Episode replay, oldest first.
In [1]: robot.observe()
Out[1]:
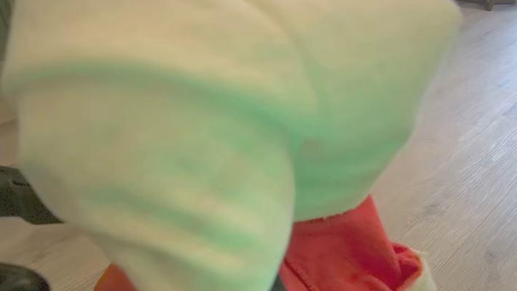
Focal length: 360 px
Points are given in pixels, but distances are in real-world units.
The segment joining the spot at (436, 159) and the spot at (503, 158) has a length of 20.3 centimeters.
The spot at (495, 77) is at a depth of 174.8 centimeters.
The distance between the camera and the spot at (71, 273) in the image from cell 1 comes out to 73.9 centimeters.
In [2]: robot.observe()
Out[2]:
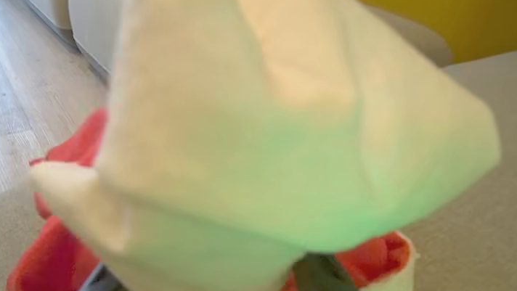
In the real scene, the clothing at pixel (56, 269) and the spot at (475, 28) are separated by 92.6 centimeters, point to point.
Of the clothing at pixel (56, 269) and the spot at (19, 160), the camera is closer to the clothing at pixel (56, 269).
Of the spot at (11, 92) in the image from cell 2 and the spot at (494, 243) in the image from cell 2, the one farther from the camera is the spot at (11, 92) in the image from cell 2.
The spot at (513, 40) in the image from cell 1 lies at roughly 224.1 centimeters from the camera.
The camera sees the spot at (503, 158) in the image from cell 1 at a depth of 117.0 centimeters.
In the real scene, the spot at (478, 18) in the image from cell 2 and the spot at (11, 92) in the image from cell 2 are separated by 134.7 centimeters, point to point.
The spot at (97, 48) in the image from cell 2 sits 108.2 centimeters from the camera.
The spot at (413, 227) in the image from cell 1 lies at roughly 89.3 centimeters from the camera.
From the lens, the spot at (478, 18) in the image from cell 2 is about 82.9 centimeters away.
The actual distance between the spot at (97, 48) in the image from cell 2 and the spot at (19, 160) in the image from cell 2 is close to 42.4 centimeters.
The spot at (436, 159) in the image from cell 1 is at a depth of 115.7 centimeters.
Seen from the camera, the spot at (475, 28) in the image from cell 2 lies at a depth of 83.0 centimeters.
